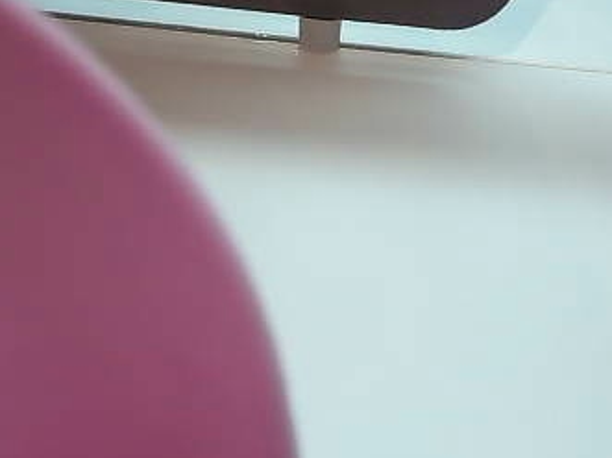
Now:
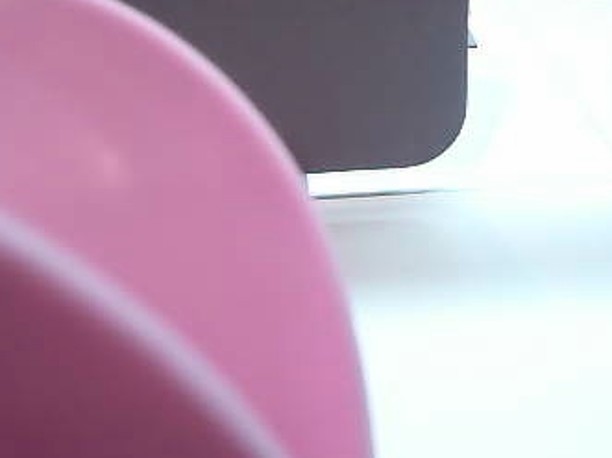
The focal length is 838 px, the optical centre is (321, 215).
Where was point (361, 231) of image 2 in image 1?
[386, 90]
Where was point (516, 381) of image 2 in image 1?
[511, 272]
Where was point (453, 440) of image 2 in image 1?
[436, 321]
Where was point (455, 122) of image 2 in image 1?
out of view
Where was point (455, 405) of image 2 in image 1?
[446, 286]
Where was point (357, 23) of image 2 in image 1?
out of view
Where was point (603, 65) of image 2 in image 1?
out of view
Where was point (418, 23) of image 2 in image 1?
out of view
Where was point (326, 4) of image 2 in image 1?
out of view
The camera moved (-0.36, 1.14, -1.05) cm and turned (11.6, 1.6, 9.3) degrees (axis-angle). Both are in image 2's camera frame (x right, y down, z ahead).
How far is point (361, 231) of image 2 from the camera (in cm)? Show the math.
Same point in image 1: (386, 90)
Lens distortion: small
Without the rotation = (386, 90) rotated by (-11.6, -1.6, -9.3) degrees = (355, 253)
Shift in y = 253 - 231 = 22 px
Pixels from centre = 253 - 215 = 38 px
Depth = (focal length · move down - pixels from centre · move ahead) / shift = (838 · 1.14 - 38 · (-1.05)) / 22 = (955.32 - (-39.9)) / 22 = 995.22 / 22 = 45.2 cm
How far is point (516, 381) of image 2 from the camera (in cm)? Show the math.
Same point in image 1: (511, 272)
Lens distortion: small
Without the rotation = (511, 272) rotated by (-11.6, -1.6, -9.3) degrees = (513, 415)
Shift in y = 415 - 381 = 34 px
Pixels from centre = 415 - 215 = 200 px
Depth = (focal length · move down - pixels from centre · move ahead) / shift = (838 · 1.14 - 200 · (-1.05)) / 34 = (955.32 - (-210)) / 34 = 1165.32 / 34 = 34.3 cm
